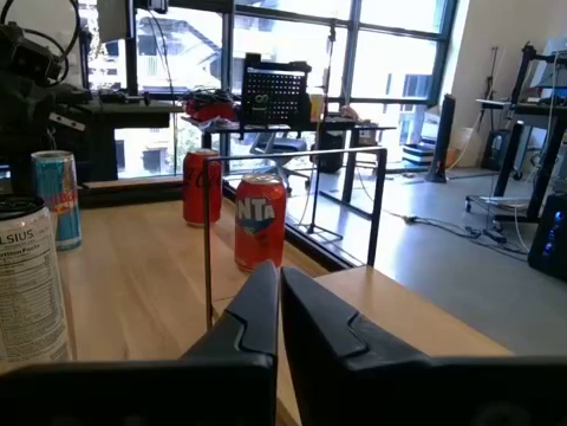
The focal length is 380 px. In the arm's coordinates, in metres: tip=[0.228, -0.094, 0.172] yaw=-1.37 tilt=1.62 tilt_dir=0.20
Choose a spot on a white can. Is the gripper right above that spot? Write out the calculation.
White can: pixel (2, 223)
Spot straight below the gripper: below the picture
Error right in the picture: about -0.164 m
Error up in the picture: about 0.128 m
Picture right, in the arm's axes = (cos(yaw), sin(yaw)) = (cos(-1.37), sin(-1.37)) = (0.199, -0.980)
Picture up, in the arm's axes = (-sin(yaw), cos(yaw)) = (0.980, 0.199)
Move = error right * picture right + error up * picture up = -0.164 * (0.199, -0.980) + 0.128 * (0.980, 0.199) = (0.093, 0.186) m
New position = tip + move = (0.228, -0.094) + (0.093, 0.186) = (0.321, 0.092) m
Distance to move = sqrt(0.093^2 + 0.186^2) = 0.208 m
Lined up (within 0.02 m)? 0.208 >= 0.02, so no
